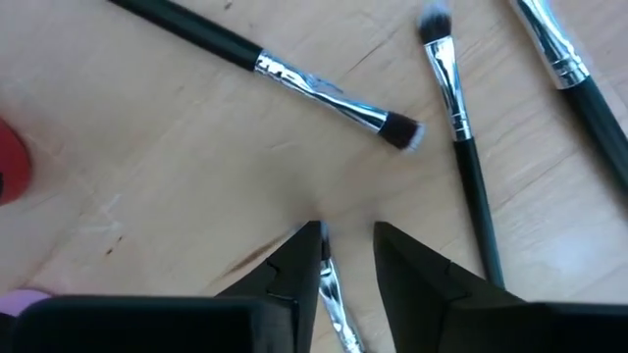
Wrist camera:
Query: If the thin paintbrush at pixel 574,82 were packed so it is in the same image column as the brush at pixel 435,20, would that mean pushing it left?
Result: yes
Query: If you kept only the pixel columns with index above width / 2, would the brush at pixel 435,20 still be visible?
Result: yes
